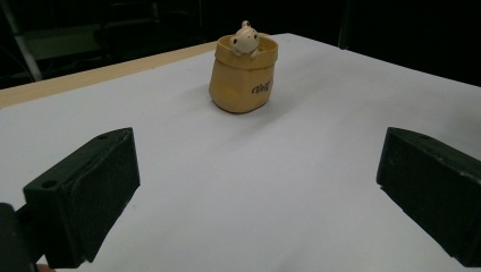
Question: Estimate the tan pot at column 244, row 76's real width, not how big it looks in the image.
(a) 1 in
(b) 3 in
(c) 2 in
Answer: b

